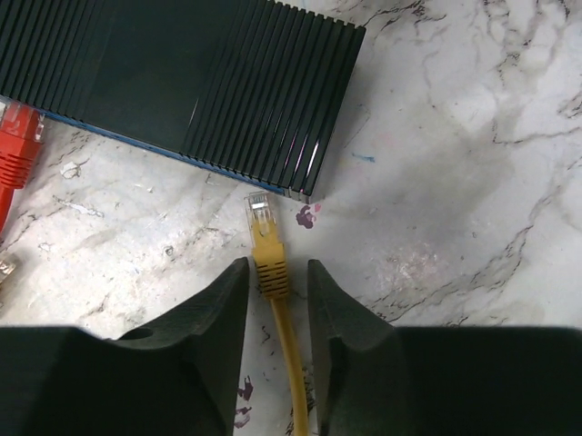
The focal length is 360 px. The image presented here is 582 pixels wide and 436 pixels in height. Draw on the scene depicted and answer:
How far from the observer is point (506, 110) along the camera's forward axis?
0.509 ft

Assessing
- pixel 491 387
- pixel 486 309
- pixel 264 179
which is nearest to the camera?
pixel 491 387

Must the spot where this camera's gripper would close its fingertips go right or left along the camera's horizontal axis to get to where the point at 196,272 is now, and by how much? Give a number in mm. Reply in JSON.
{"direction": "left", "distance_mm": 35}

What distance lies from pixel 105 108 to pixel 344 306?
0.362ft

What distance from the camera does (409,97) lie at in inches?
6.12

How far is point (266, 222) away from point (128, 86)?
73 millimetres

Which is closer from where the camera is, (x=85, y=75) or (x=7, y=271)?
(x=85, y=75)

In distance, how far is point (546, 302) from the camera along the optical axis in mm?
153

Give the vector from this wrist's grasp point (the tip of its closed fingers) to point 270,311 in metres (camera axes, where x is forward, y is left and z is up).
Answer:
(0.004, 0.003, -0.019)

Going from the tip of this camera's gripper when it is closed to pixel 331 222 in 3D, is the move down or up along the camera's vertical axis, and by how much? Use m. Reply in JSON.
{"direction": "up", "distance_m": 0.019}

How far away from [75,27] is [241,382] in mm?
154

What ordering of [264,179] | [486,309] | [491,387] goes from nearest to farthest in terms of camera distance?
1. [491,387]
2. [264,179]
3. [486,309]

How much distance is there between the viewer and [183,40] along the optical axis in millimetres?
130

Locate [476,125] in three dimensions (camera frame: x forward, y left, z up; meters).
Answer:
(0.155, -0.080, 0.042)

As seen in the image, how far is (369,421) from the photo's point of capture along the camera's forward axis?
42 mm

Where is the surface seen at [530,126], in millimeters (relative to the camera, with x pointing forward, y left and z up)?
(155, -104, 42)

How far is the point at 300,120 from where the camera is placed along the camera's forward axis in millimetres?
130

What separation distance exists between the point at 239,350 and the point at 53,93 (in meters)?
0.115

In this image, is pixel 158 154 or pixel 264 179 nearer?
pixel 264 179

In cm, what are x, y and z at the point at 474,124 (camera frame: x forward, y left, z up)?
(15.5, -7.9, 4.3)

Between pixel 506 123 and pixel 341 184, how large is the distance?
0.078 m

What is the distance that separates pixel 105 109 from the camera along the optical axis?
0.130 metres

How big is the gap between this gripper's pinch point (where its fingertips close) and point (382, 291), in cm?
4.6

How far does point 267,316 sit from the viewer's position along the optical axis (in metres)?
0.154

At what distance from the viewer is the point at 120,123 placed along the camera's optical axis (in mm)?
130
